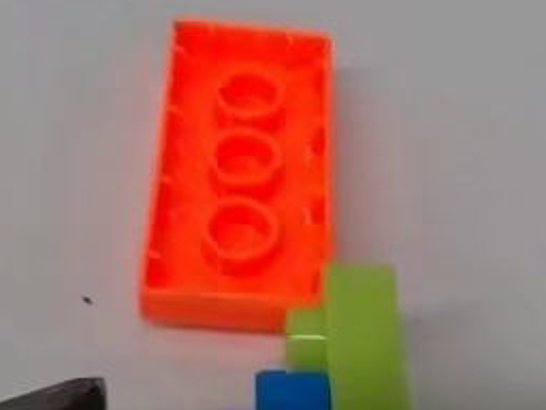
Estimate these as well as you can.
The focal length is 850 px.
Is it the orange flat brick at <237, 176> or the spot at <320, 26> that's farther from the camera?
the spot at <320, 26>
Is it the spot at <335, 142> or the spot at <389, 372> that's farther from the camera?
the spot at <335, 142>
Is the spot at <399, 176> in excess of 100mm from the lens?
yes
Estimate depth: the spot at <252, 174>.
about 159mm
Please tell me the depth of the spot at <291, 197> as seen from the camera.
about 157mm
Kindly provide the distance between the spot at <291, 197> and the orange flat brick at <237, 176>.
about 11mm
